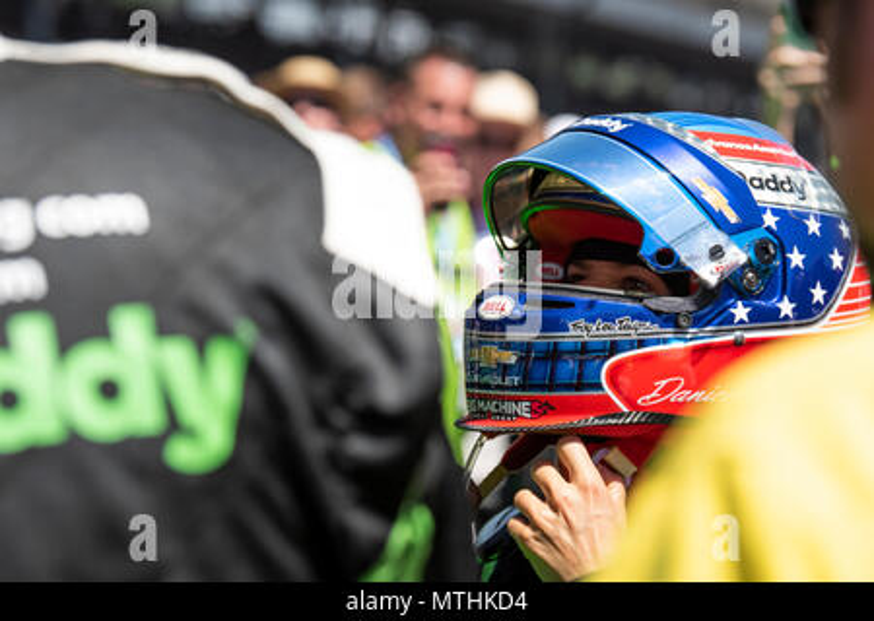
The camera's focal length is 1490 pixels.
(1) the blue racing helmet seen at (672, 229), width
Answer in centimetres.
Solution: 24.1 cm.
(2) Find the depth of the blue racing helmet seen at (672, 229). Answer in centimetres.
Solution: 114.1 cm.
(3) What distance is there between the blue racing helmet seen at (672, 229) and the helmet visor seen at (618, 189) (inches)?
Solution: 2.0 in.
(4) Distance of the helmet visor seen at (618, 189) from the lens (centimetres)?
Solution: 114.8 cm.
